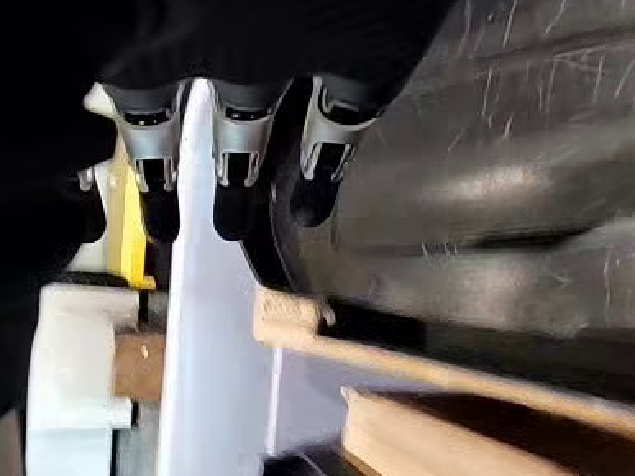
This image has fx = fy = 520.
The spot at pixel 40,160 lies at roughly 5 cm from the camera.
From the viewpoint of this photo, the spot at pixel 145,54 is 7 cm away.
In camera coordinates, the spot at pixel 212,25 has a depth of 7 cm.
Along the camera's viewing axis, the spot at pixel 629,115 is 17 cm out.
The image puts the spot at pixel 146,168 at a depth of 15 cm.
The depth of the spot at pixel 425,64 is 22 cm.
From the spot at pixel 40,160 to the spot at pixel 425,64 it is 19 cm.
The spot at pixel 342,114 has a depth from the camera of 13 cm.
